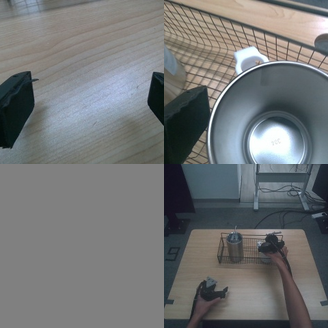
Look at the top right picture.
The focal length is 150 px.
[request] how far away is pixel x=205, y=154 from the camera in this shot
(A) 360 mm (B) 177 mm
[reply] (B) 177 mm
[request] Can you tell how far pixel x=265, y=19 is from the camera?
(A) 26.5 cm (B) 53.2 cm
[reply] (A) 26.5 cm
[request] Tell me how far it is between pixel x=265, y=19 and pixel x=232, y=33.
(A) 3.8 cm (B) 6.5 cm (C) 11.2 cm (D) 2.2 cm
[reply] (B) 6.5 cm
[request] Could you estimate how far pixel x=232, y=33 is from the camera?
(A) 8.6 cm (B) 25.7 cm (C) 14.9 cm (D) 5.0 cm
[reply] (B) 25.7 cm
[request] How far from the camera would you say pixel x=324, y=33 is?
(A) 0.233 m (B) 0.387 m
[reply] (A) 0.233 m
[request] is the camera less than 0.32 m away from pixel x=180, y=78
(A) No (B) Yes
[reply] (B) Yes
